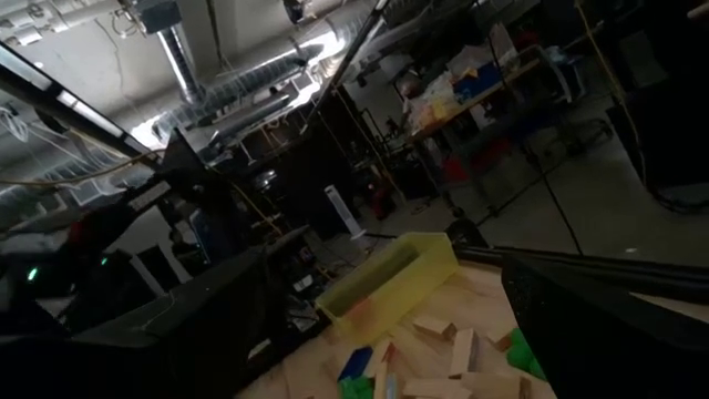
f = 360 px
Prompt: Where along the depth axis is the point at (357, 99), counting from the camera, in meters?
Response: approximately 5.02m

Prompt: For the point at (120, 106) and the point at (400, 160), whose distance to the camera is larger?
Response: the point at (400, 160)

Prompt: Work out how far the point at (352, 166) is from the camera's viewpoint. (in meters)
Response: approximately 5.06m

